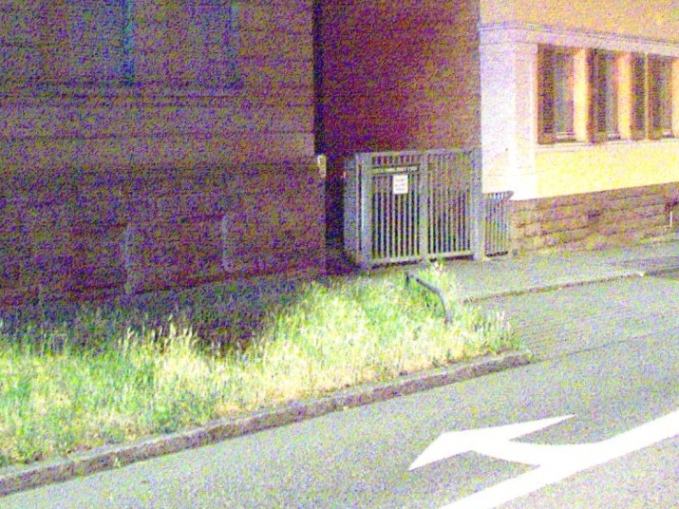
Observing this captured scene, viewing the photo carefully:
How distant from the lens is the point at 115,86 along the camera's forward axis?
29.9ft

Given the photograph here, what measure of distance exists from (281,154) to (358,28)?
6493mm

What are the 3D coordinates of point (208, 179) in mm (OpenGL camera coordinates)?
(-1428, 773, -10167)

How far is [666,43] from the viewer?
1917cm

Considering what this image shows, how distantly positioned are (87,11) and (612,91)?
11.0 metres

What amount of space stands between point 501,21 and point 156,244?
310 inches

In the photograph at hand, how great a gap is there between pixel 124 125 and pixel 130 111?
16cm

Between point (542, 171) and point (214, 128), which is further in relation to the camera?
point (542, 171)

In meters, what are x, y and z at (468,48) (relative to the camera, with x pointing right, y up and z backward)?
(2.05, 3.21, -15.71)

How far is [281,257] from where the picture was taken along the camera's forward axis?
11.1 metres

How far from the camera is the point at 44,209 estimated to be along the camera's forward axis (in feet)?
28.1

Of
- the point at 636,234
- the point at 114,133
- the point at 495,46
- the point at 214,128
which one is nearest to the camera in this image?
the point at 114,133

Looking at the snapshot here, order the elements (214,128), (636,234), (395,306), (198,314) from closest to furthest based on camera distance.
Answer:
1. (198,314)
2. (395,306)
3. (214,128)
4. (636,234)

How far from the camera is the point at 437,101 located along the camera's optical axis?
16.2m

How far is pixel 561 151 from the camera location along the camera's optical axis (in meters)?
16.3

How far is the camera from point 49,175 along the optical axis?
8632 mm

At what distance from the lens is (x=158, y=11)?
952cm

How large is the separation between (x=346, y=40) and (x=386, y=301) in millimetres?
9157

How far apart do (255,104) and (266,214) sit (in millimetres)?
1222

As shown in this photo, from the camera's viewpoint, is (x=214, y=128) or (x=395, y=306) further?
(x=214, y=128)

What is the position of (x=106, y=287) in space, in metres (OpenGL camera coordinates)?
(-2.35, -0.33, -9.35)

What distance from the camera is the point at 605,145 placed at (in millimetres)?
17510

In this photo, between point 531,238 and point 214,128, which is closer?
point 214,128
